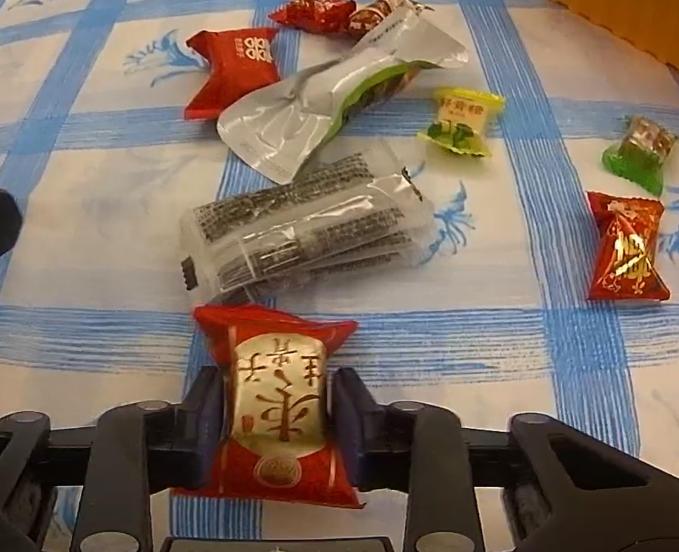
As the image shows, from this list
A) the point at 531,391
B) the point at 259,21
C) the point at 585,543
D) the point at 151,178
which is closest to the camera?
the point at 585,543

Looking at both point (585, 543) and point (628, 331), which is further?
point (628, 331)

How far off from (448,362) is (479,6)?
22.3 cm

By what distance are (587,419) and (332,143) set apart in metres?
0.153

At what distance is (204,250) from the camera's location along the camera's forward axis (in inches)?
7.56

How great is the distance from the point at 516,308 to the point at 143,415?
14.4 cm

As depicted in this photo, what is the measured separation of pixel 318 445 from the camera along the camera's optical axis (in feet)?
0.428

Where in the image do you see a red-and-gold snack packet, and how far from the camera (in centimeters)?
[278, 403], 13.3 centimeters

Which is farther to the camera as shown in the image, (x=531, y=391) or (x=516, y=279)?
(x=516, y=279)

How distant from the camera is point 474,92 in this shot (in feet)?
0.819

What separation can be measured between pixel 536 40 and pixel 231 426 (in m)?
0.261

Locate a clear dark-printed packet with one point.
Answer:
(300, 227)

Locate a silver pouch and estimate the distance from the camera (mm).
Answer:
(331, 96), 231 mm

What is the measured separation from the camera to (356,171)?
20.7 centimetres

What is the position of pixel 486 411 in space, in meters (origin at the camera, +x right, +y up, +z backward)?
(0.048, -0.044, -0.177)

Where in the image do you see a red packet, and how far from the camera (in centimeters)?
(236, 70), 24.0 centimeters

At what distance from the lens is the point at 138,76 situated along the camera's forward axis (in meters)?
0.278

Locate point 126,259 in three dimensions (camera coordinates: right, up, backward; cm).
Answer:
(-8.3, 0.6, -21.3)

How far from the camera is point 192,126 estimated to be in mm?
253

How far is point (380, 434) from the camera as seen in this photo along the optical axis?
3.92 inches

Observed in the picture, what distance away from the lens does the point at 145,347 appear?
0.192 m
